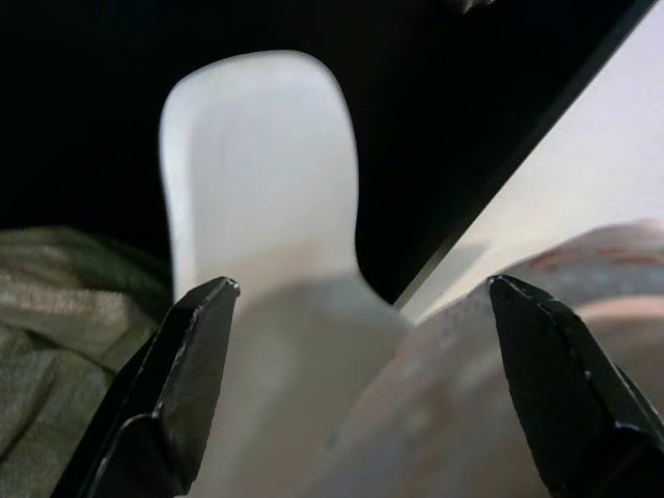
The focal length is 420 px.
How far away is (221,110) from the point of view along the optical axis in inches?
14.74

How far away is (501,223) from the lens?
2.650ft

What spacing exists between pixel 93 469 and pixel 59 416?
0.35 metres

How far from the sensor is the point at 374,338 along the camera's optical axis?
0.79 metres

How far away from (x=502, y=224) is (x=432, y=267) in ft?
0.52

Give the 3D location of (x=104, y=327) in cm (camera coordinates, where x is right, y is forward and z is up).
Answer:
(-20.3, 37.7, -7.1)

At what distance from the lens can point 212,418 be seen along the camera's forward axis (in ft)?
0.29

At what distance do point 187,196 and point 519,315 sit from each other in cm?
32.1

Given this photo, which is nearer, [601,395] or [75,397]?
[601,395]

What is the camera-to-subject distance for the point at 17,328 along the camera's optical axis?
334mm

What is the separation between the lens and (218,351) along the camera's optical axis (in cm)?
9.4

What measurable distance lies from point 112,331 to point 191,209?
5.17 inches

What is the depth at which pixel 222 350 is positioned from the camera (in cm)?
9.7

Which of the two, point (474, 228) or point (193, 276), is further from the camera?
point (474, 228)

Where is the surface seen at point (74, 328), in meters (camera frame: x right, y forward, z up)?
(-0.220, 0.362, -0.069)

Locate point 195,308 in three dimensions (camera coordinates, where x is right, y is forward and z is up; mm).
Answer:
(-28, 86, -12)

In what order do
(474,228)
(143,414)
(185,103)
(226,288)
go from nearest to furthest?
(143,414) < (226,288) < (185,103) < (474,228)

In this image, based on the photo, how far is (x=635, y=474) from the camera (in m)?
0.07

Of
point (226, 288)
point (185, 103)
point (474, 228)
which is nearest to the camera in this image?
point (226, 288)

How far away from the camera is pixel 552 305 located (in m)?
0.09

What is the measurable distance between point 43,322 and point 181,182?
15.9 cm

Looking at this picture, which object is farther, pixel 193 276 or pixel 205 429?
pixel 193 276
